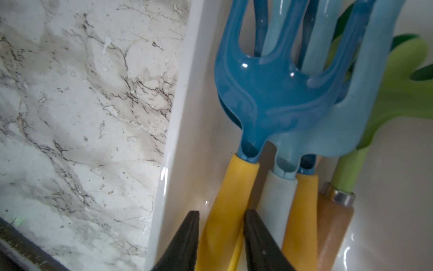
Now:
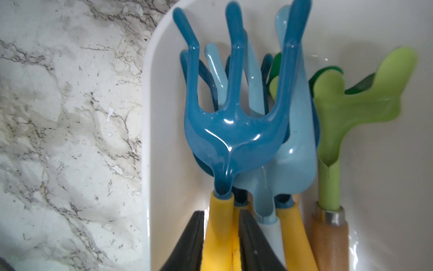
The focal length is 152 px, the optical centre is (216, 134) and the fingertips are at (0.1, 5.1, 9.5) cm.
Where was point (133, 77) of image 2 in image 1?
[138, 4]
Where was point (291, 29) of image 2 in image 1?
out of view
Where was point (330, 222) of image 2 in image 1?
[340, 202]
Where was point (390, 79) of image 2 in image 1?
out of view
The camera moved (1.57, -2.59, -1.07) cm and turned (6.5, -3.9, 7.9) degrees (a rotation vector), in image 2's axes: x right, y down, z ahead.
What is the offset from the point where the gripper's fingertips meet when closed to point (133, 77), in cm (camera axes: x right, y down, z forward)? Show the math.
Same point in image 1: (138, 4)
Lens distortion: small, but non-square pixels can throw off triangulation
Depth by eye ≈ 16.3 cm
Right of the camera ≈ -9.0 cm
Down from the camera ≈ -5.7 cm
From the fingertips = (right, down, depth) - fingertips = (-9.0, -5.7, 16.3) - (0.1, 5.1, 9.5) = (-9.1, -10.8, 6.8) cm
If I closed now, would that point be between the fingertips? no
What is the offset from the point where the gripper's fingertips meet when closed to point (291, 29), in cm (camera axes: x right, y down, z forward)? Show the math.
Same point in image 1: out of view, so can't triangulate
Depth by eye ≈ 8.5 cm
Right of the camera ≈ 4.2 cm
Down from the camera ≈ -5.5 cm
From the fingertips = (right, down, depth) - fingertips = (4.2, -5.5, 8.5) - (0.1, 5.1, 9.5) = (4.1, -10.6, -1.0) cm
If I closed now, would that point be between the fingertips? no
